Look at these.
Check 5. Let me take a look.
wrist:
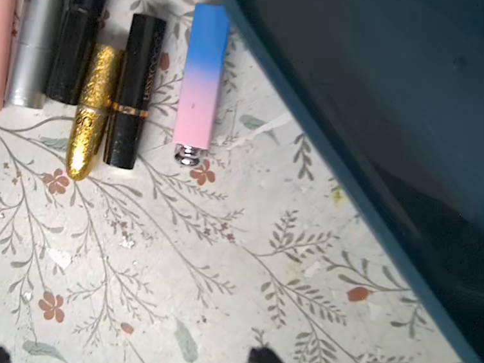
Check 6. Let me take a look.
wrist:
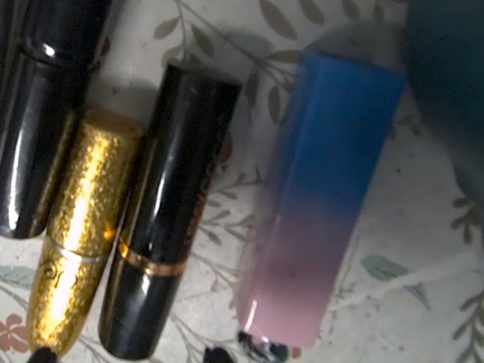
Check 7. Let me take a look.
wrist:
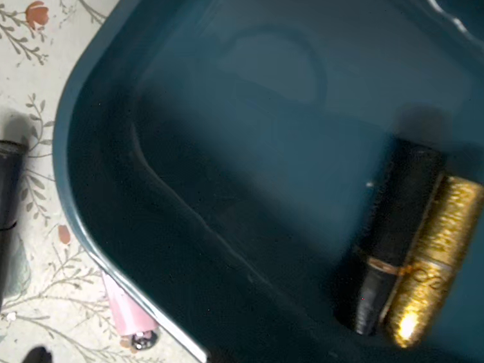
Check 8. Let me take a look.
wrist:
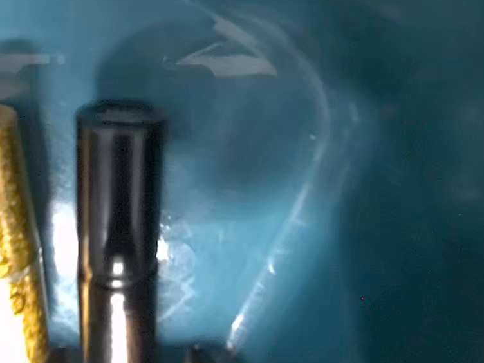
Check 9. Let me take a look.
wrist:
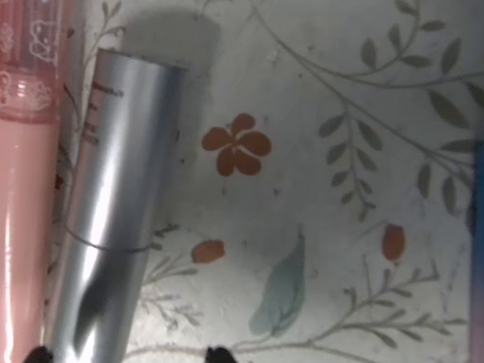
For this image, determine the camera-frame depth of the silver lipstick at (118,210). About 3.9 inches.
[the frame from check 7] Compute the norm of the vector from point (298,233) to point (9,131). Roughly 5.7 inches.
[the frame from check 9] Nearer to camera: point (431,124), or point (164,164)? Closer: point (164,164)
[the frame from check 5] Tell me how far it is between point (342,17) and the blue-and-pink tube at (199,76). Straight line: 3.1 inches.
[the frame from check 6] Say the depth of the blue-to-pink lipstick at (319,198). The depth is 4.3 inches.
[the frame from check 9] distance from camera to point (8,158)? Approximately 3.8 inches.
